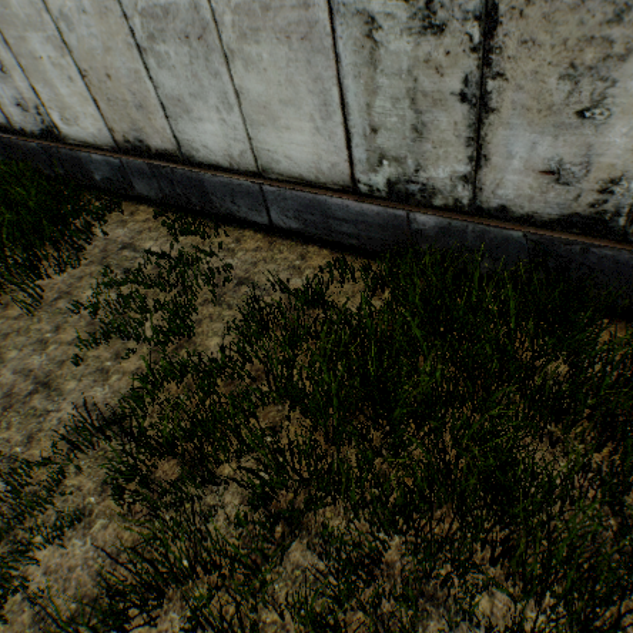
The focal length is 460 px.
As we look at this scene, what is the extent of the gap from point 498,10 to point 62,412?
16.0ft

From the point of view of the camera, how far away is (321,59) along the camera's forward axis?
376cm

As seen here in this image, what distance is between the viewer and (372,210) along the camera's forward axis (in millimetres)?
4605

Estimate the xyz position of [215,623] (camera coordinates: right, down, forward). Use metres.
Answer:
(-0.58, 1.80, 2.89)

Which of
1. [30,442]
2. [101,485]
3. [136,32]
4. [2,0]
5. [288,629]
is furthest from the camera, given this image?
[2,0]

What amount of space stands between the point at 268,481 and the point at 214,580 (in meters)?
0.71

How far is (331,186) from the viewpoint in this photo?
4.72 meters

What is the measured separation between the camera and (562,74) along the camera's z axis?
2.89m

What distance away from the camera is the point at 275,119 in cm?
448

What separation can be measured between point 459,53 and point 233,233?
3688mm

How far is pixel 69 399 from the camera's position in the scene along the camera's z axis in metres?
4.58

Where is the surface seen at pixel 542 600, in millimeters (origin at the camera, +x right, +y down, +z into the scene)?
(1368, 1698, 2784)

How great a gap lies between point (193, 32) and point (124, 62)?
4.01 feet

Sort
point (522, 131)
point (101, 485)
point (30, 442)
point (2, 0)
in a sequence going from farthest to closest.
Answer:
point (2, 0)
point (30, 442)
point (101, 485)
point (522, 131)

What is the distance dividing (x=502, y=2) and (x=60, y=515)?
489 centimetres

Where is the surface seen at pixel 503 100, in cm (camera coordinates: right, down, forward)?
(141, -162, 321)

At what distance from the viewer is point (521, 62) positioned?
9.74 feet

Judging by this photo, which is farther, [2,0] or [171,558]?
[2,0]

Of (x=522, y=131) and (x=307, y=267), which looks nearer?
(x=522, y=131)

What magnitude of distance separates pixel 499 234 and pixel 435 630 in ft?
9.94

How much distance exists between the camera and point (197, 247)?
5763 millimetres

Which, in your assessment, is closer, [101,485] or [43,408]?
[101,485]

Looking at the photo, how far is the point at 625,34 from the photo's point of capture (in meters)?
2.56
